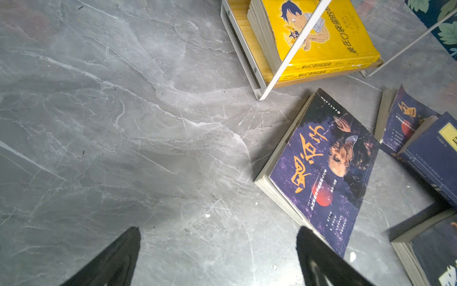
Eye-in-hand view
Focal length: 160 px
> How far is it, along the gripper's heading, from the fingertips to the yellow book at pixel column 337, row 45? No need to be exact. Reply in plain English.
About 255 millimeters, forward only.
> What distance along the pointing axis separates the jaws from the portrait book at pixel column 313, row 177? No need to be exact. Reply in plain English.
About 121 millimeters along the axis.
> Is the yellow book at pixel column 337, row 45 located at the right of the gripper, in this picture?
Yes.
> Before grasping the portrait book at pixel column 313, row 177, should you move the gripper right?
Yes.
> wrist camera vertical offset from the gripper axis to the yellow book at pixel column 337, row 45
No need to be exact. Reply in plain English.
108 millimeters up in the tool frame.
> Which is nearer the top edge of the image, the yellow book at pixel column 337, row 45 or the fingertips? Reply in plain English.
The yellow book at pixel column 337, row 45 is nearer the top of the image than the fingertips.
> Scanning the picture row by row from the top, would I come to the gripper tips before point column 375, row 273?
Yes.
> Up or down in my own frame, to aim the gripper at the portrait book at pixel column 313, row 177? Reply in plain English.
Move down.
